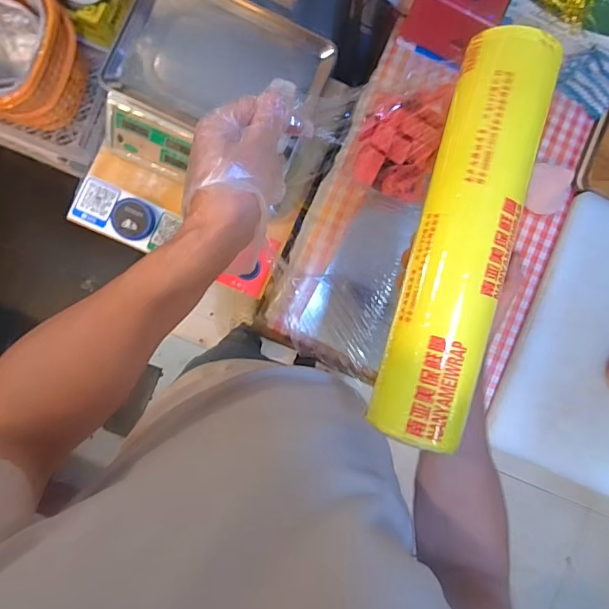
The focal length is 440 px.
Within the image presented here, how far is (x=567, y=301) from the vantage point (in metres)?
0.69

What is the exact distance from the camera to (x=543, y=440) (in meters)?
0.71

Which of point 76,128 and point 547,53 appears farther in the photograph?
point 76,128

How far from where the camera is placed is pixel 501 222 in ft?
1.19

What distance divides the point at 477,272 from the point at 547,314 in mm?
415

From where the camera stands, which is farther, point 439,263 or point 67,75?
point 67,75

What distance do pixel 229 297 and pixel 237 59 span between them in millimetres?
843

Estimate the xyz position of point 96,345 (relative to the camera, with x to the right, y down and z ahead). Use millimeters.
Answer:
(-149, 28, 323)

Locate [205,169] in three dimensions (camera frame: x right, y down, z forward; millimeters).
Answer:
(-71, -99, 316)

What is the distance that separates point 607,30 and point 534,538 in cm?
170.9

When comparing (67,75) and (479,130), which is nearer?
(479,130)

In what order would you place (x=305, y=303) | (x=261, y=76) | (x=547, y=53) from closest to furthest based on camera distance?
(x=547, y=53) < (x=305, y=303) < (x=261, y=76)

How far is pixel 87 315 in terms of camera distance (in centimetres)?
32.8

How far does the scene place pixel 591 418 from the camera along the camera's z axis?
27.32 inches

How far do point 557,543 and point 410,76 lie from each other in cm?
173.9

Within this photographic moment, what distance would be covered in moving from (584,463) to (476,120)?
61.4 centimetres

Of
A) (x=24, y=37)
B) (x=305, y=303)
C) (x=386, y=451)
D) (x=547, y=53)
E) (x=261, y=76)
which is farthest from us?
(x=24, y=37)

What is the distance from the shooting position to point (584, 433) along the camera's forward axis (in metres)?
0.70

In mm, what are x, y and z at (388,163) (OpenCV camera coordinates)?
(129, -214, 642)

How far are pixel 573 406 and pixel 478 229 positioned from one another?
19.48 inches

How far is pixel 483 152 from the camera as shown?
35.9 centimetres

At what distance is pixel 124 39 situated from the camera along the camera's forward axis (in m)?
0.73

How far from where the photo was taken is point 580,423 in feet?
2.29
